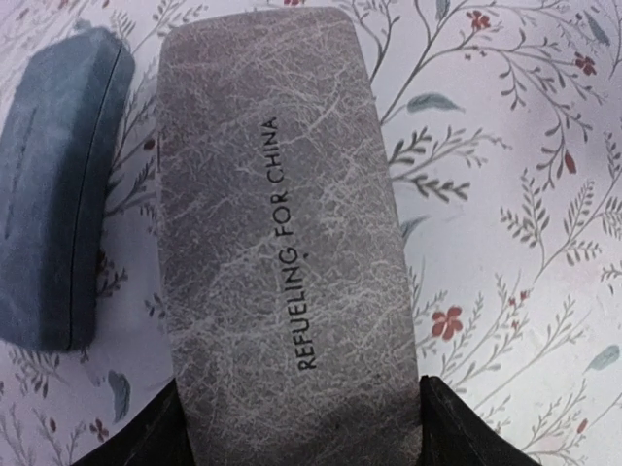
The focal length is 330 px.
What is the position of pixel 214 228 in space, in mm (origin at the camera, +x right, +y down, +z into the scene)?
(-23, 0, 81)

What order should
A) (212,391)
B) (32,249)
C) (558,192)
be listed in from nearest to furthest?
(212,391)
(32,249)
(558,192)

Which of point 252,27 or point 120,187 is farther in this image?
point 120,187

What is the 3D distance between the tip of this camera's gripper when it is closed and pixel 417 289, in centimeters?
5.9

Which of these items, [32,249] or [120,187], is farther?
[120,187]

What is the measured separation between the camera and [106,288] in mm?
135

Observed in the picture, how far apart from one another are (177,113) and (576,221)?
17.1 cm

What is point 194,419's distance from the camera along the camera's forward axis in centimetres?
7.0

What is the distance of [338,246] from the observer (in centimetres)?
8.3

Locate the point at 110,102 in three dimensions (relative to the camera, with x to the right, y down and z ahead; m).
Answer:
(-0.099, -0.063, 0.137)

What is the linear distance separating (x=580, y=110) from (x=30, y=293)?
280mm

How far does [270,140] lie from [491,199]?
0.099m

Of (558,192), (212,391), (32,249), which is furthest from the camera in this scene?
(558,192)

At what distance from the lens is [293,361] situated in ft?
0.253

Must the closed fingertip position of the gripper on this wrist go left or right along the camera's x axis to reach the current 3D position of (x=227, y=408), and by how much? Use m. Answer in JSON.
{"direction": "left", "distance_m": 0.021}

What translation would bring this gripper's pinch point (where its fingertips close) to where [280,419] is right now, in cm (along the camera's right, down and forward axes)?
(-0.7, -0.3, -1.9)

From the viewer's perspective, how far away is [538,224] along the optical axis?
4.85 inches

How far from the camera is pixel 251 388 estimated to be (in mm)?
75

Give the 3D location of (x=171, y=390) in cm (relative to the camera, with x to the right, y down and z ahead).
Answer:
(-3.6, 4.3, 7.5)

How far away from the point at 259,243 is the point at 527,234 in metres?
0.116

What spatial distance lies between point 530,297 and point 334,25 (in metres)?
0.131

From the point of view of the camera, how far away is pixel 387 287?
8.2 centimetres

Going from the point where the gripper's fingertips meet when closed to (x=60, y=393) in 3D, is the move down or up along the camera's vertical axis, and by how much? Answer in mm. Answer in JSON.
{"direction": "down", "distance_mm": 36}

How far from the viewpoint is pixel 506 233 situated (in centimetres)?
12.4

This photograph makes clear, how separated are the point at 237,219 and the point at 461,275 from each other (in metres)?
0.092

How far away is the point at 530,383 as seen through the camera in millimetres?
111
